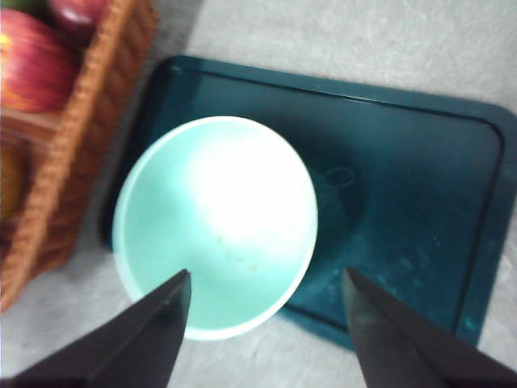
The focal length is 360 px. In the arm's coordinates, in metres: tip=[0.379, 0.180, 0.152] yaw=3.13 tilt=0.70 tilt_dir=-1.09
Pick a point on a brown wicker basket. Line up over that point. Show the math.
Brown wicker basket: at (65, 143)
Spot straight below the gripper: (333, 281)
Offset right in the picture: about -0.159 m
Offset up in the picture: about 0.085 m
Picture right, in the arm's axes = (cos(yaw), sin(yaw)) = (cos(3.13), sin(3.13)) = (-1.000, 0.012)
Picture up, in the arm's axes = (-sin(yaw), cos(yaw)) = (-0.012, -1.000)
Move = offset right * picture right + offset up * picture up = -0.159 * (-1.000, 0.012) + 0.085 * (-0.012, -1.000) = (0.158, -0.087) m
Target = tip + move = (0.379, 0.180) + (0.158, -0.087) = (0.537, 0.093) m
Length of the move = sqrt(0.158^2 + (-0.087)^2) = 0.180 m
Lined up before the move (within 0.02 m)? 0.180 >= 0.02, so no
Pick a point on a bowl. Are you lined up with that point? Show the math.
Bowl: at (216, 202)
Spot straight below the gripper: (333, 281)
Offset right in the picture: about -0.081 m
Offset up in the picture: about 0.053 m
Picture right, in the arm's axes = (cos(yaw), sin(yaw)) = (cos(3.13), sin(3.13)) = (-1.000, 0.012)
Picture up, in the arm's axes = (-sin(yaw), cos(yaw)) = (-0.012, -1.000)
Move = offset right * picture right + offset up * picture up = -0.081 * (-1.000, 0.012) + 0.053 * (-0.012, -1.000) = (0.080, -0.054) m
Target = tip + move = (0.379, 0.180) + (0.080, -0.054) = (0.459, 0.126) m
Length of the move = sqrt(0.080^2 + (-0.054)^2) = 0.097 m
Lined up (within 0.02 m)? 0.097 >= 0.02, so no
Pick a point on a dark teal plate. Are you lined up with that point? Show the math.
Dark teal plate: at (414, 171)
Spot straight below the gripper: (333, 281)
Offset right in the picture: about 0.052 m
Offset up in the picture: about 0.066 m
Picture right, in the arm's axes = (cos(yaw), sin(yaw)) = (cos(3.13), sin(3.13)) = (-1.000, 0.012)
Picture up, in the arm's axes = (-sin(yaw), cos(yaw)) = (-0.012, -1.000)
Move = offset right * picture right + offset up * picture up = 0.052 * (-1.000, 0.012) + 0.066 * (-0.012, -1.000) = (-0.053, -0.065) m
Target = tip + move = (0.379, 0.180) + (-0.053, -0.065) = (0.326, 0.115) m
Length of the move = sqrt((-0.053)^2 + (-0.065)^2) = 0.084 m
Lined up (within 0.02 m)? 0.084 >= 0.02, so no
